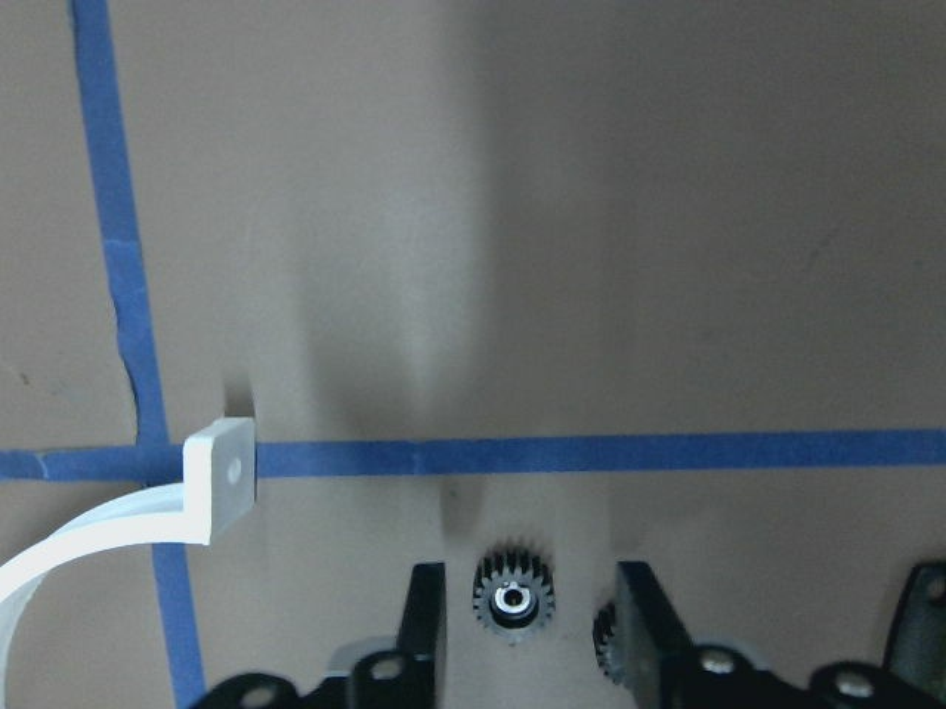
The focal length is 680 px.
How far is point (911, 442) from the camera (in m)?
0.179
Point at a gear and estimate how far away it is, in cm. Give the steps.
Pixel: (513, 597)
Opposite edges: (513, 550), (513, 643)
Size in pixels = 643 − 550 = 93 px
Real size ≈ 2.7 cm
Distance = focal length × real size / size in pixels = 680 × 2.7 / 93 = 19.7 cm
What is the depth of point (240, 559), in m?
0.195
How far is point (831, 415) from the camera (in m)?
0.178
